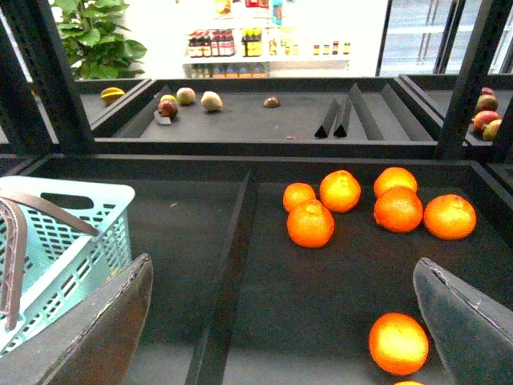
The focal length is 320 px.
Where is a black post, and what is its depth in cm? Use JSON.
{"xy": [458, 108], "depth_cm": 78.4}
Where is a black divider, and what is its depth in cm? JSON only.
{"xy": [211, 350], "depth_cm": 43.9}
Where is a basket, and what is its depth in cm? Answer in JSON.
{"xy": [68, 264], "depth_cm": 39.6}
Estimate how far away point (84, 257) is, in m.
0.431
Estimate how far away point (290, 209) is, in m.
0.734
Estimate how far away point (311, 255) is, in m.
0.645
